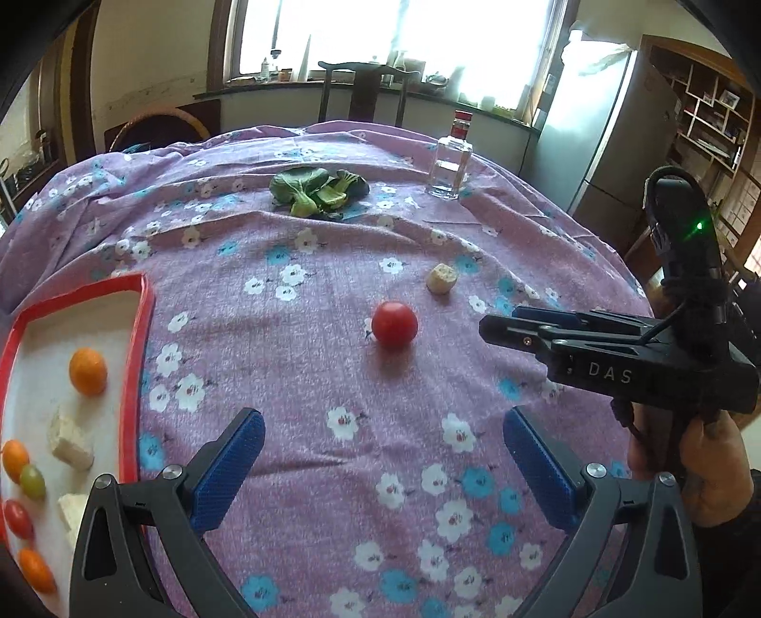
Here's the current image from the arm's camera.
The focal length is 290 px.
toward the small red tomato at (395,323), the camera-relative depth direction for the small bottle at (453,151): closer
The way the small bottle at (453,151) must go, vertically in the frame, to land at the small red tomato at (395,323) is down.
